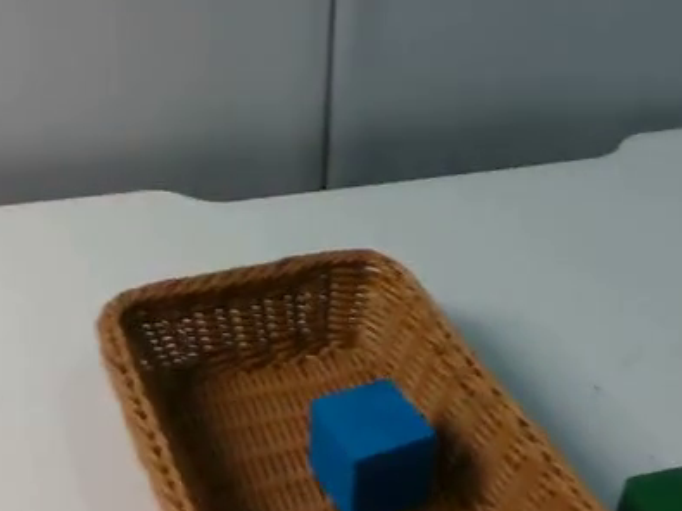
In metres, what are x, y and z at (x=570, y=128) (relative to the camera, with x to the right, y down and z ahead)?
(0.208, -0.114, 0.979)

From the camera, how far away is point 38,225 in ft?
2.610

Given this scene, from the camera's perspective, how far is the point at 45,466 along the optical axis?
0.597 meters

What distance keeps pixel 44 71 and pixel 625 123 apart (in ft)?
1.714

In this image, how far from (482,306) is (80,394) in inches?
11.17

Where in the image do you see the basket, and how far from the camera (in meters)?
(242,283), 0.647 meters

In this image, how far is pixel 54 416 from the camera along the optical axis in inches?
24.81

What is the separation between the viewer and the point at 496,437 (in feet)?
1.857

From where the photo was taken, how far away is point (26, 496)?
0.578 m

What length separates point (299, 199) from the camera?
84.6 cm

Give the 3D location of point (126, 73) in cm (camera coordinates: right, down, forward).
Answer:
(-16.6, -14.1, 82.2)

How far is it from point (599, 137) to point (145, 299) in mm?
530

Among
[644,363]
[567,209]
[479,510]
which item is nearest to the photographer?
[479,510]

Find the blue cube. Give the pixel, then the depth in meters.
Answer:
(373,453), 0.534 meters

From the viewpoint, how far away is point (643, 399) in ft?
2.225

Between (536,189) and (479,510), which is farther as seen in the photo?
(536,189)

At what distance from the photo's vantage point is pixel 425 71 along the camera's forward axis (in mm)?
896

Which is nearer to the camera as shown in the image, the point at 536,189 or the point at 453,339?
the point at 453,339

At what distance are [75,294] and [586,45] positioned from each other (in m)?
0.487
